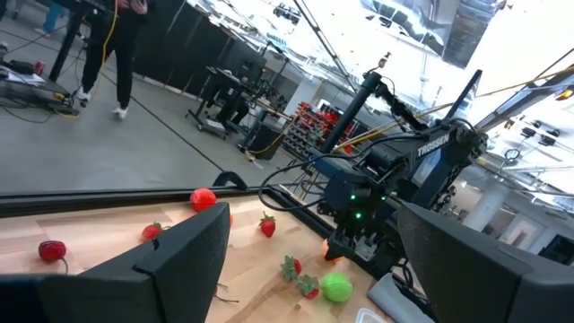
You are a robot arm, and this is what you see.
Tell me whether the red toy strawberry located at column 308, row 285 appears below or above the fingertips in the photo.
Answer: below
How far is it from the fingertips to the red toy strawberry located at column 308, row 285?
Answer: roughly 16.6 in
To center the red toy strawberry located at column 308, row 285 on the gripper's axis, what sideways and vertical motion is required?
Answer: 0.8 in to the right, then 11.9 in down
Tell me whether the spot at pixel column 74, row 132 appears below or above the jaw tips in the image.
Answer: above
